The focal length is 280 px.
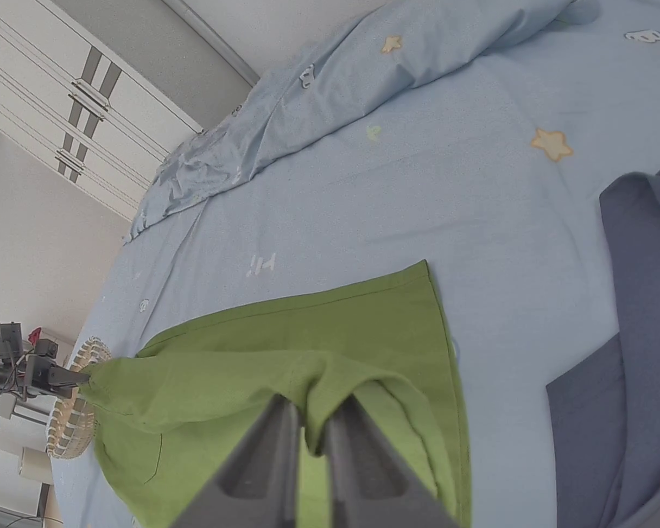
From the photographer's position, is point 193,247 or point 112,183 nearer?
point 193,247

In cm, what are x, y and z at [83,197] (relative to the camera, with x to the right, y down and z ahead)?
(-213.2, -55.8, 186.1)

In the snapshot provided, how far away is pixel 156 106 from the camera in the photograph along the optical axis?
1027 millimetres

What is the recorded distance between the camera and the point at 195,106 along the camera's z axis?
1.096m

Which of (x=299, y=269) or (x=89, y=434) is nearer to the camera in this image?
(x=299, y=269)

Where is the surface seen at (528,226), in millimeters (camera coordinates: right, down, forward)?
(144, -25, 181)

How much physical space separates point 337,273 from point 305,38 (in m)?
1.399

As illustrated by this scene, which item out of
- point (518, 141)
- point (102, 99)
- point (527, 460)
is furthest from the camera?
point (102, 99)

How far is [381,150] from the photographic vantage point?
12.68 inches

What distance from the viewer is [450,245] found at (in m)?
0.214

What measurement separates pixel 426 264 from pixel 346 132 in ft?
0.890

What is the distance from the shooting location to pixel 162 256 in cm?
63.4

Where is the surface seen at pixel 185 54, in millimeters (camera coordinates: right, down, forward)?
(-691, -1025, 1055)

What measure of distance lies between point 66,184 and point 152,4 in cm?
173.5

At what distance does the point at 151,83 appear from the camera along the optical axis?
91.7cm

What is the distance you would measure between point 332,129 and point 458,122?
8.24 inches

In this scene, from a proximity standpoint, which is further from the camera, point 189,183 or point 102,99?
point 102,99

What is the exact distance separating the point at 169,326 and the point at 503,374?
47.1 centimetres

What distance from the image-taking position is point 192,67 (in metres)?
1.089

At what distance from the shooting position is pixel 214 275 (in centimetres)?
41.4

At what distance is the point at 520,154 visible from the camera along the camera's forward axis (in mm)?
207

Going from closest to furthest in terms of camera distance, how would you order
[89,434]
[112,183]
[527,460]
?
[527,460] → [89,434] → [112,183]

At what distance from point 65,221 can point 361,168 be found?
2773 millimetres
